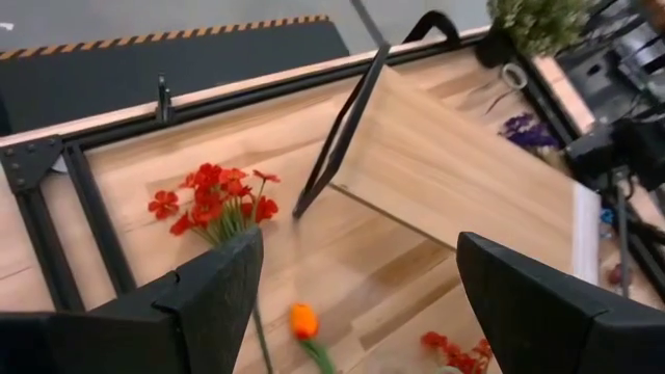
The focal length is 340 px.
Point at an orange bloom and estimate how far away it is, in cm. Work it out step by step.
Position in the image: (303, 316)
Edge pixels: (290, 321), (318, 321)
Size in pixels = 318 − 290 = 28 px
Physical size ≈ 3.6 cm
Distance = focal length × physical size ÷ size in pixels = 340 × 3.6 ÷ 28 = 43.7 cm
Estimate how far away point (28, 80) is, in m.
1.12
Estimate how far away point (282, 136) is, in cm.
53.1
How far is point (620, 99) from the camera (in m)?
2.22
